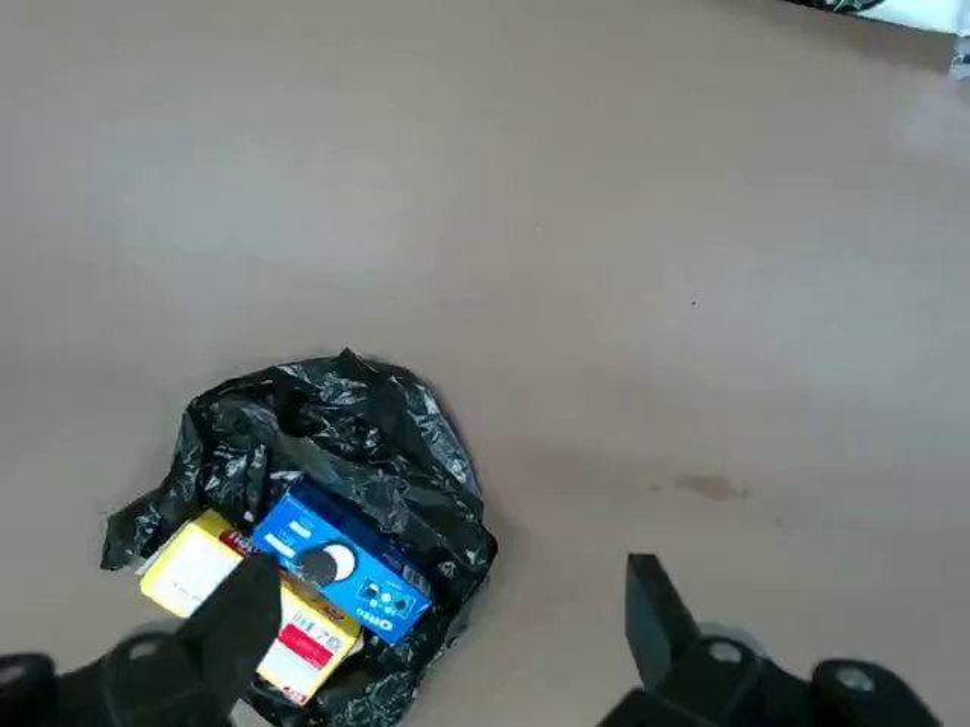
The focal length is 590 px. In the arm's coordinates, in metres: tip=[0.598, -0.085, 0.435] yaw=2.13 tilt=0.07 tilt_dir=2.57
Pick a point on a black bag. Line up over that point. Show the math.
Black bag: pixel (352, 423)
Where the gripper would land: (459, 380)
Gap right in the picture ≈ -0.092 m
Gap up in the picture ≈ -0.026 m
Picture right, in the arm's axes = (cos(yaw), sin(yaw)) = (cos(2.13), sin(2.13)) = (-0.531, 0.848)
Picture up, in the arm's axes = (-sin(yaw), cos(yaw)) = (-0.848, -0.531)
Move = gap right × picture right + gap up × picture up = -0.092 × (-0.531, 0.848) + (-0.026) × (-0.848, -0.531) = (0.071, -0.064) m
Goal = tip + move = (0.598, -0.085) + (0.071, -0.064) = (0.669, -0.149) m
Length of the move = √(0.071² + (-0.064)²) = 0.096 m
Lined up before the move (within 0.02 m)? 0.096 ≥ 0.02, so no
